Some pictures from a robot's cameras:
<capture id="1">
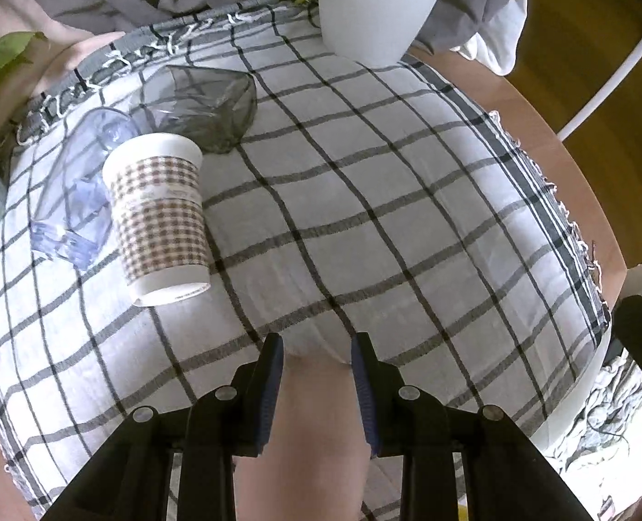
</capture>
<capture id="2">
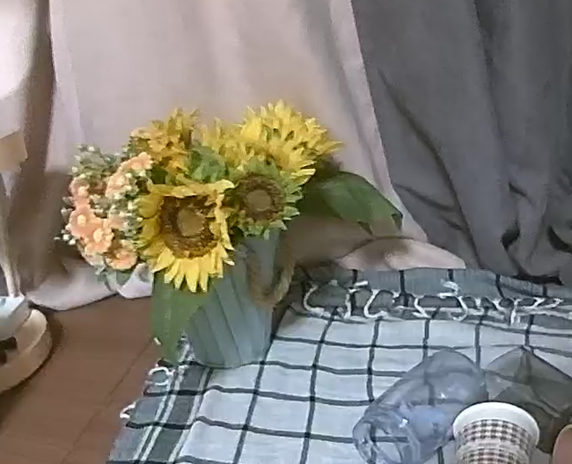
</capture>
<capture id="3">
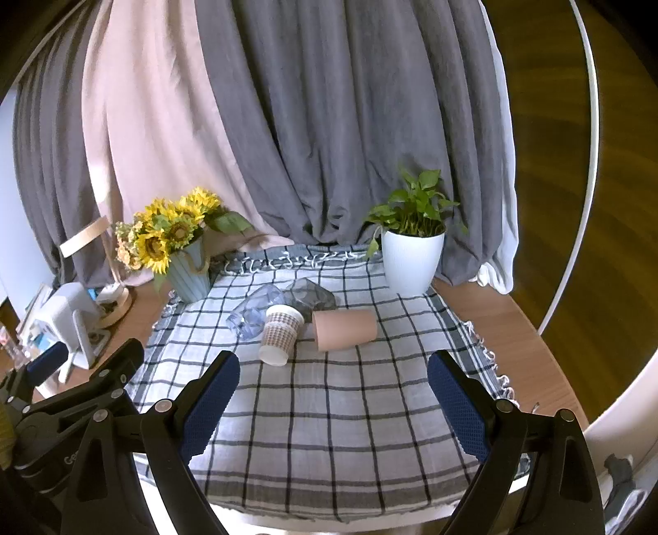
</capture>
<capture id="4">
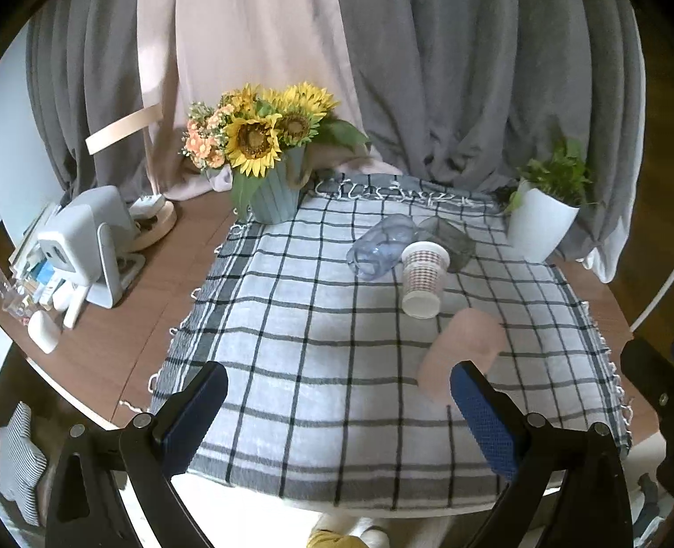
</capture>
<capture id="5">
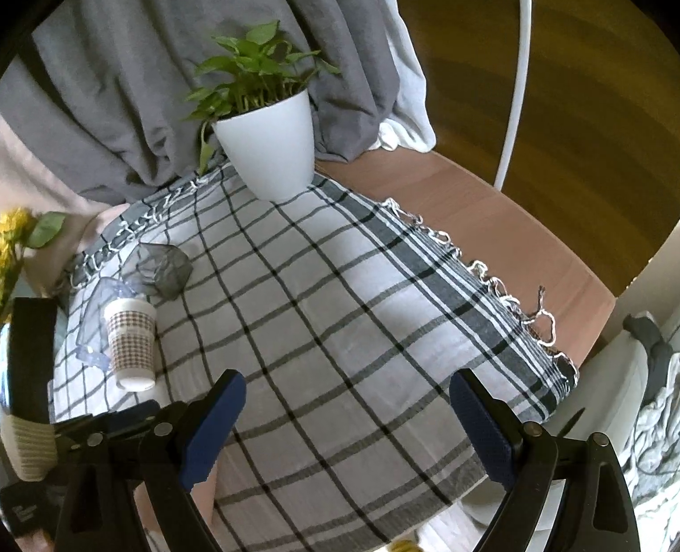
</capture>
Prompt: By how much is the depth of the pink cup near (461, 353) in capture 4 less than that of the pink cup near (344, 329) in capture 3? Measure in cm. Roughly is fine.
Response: 20 centimetres.

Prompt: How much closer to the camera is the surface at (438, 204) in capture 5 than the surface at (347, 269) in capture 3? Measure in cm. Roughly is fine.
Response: 31 centimetres.

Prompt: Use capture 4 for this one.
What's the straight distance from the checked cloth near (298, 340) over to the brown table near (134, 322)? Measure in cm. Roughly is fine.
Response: 28 centimetres.

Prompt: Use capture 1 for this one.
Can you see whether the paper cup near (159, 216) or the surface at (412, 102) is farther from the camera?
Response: The surface at (412, 102).

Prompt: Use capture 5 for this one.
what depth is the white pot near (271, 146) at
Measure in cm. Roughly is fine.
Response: 32 centimetres.

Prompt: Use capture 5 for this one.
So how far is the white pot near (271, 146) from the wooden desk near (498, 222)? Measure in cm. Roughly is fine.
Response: 32 centimetres.

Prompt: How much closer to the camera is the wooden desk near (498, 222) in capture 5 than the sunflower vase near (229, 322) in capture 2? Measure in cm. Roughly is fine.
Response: 23 centimetres.

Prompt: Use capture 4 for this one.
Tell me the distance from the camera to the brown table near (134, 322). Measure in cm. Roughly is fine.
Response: 35 centimetres.

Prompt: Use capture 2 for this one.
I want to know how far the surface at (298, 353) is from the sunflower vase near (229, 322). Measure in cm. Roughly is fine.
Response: 10 centimetres.

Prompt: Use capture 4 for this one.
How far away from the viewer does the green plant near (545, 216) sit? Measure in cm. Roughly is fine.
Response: 38 centimetres.

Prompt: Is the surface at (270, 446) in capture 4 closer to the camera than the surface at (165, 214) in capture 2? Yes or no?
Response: Yes.

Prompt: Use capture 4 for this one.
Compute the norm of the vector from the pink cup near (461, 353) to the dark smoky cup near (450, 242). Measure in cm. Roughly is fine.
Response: 24 centimetres.

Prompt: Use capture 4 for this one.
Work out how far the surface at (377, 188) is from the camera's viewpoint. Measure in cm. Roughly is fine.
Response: 59 centimetres.

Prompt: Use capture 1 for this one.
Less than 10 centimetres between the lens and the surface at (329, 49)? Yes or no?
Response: No.

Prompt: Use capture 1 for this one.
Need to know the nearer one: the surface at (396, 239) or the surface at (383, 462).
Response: The surface at (383, 462).

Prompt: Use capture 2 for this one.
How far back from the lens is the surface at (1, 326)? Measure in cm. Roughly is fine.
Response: 62 centimetres.

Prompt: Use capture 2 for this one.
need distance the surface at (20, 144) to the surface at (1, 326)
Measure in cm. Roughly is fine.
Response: 23 centimetres.

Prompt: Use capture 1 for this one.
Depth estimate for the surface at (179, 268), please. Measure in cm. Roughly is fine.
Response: 13 centimetres.

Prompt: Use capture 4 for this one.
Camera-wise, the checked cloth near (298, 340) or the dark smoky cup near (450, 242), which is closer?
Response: The checked cloth.

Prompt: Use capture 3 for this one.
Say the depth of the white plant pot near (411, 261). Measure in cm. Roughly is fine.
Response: 50 centimetres.

